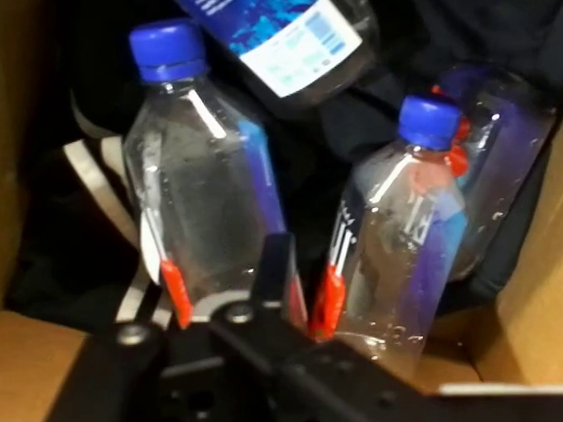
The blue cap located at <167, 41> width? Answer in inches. It measures about 1.2 in.
